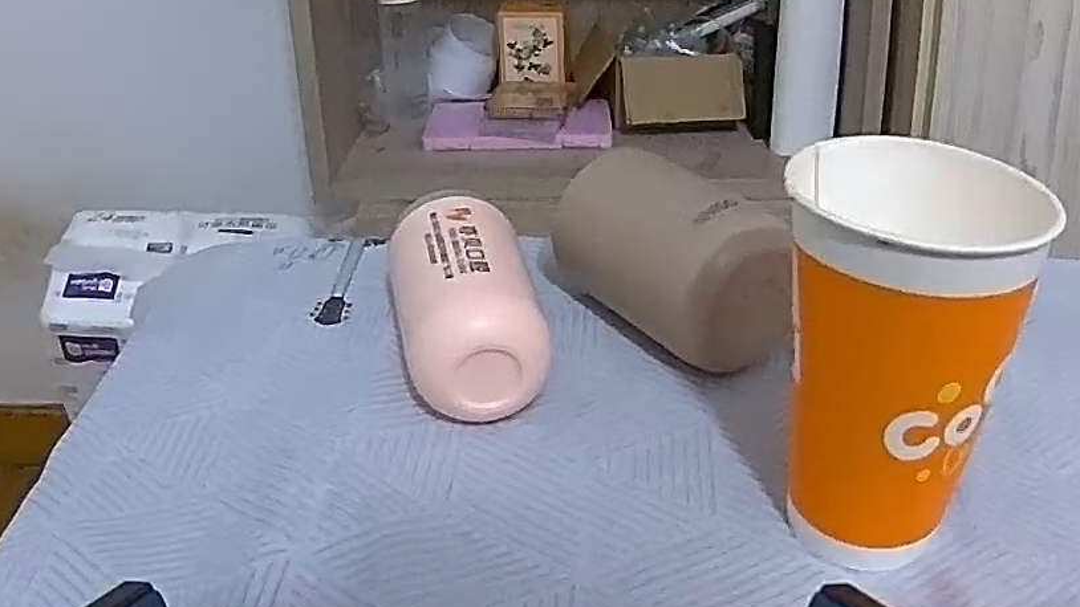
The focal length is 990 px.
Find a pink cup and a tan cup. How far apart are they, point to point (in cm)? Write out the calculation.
Pink cup: pixel (467, 326), depth ≈ 39.0 cm
Tan cup: pixel (675, 280), depth ≈ 41.2 cm
Offset in the image plane ≈ 9.0 cm
Depth offset = 41.2 - 39.0 = 2.2 cm
Total distance = sqrt(offset in the image plane^2 + depth offset^2) = sqrt(9.0^2 + 2.2^2) = 9.3 cm
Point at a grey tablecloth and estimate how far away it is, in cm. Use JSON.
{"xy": [465, 549], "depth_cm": 35.6}
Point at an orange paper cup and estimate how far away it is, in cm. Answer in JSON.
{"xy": [909, 366], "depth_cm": 27.8}
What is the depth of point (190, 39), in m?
1.158
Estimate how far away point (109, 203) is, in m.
1.291
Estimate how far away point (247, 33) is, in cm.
115.1
